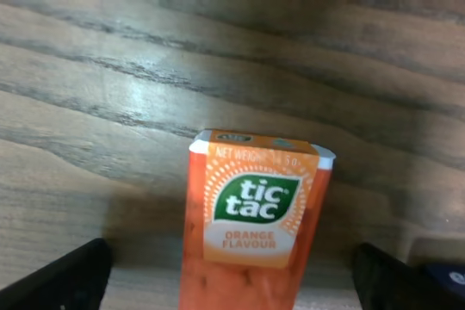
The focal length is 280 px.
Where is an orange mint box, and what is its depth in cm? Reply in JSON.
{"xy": [259, 176], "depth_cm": 7.3}
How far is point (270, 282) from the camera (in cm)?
8.4
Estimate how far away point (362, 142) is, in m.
0.09
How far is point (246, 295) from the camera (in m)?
0.09
